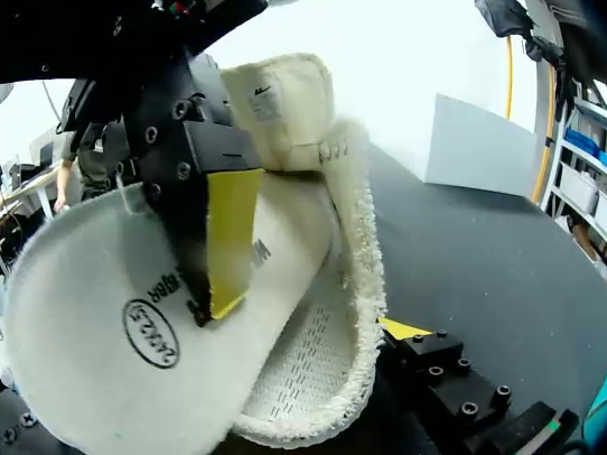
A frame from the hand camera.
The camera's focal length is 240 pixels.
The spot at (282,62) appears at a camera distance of 5.5 inches.
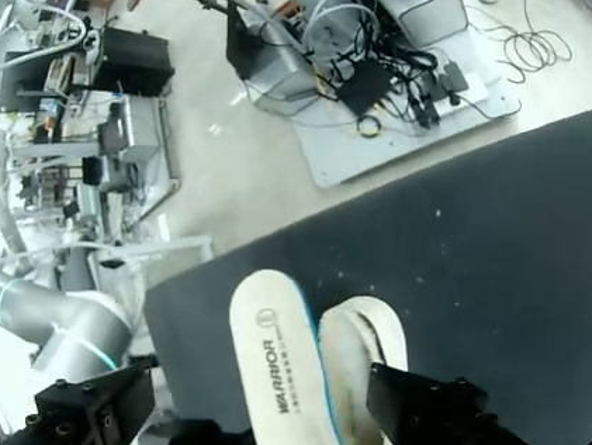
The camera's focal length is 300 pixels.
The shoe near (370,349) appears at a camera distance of 9.5 inches.
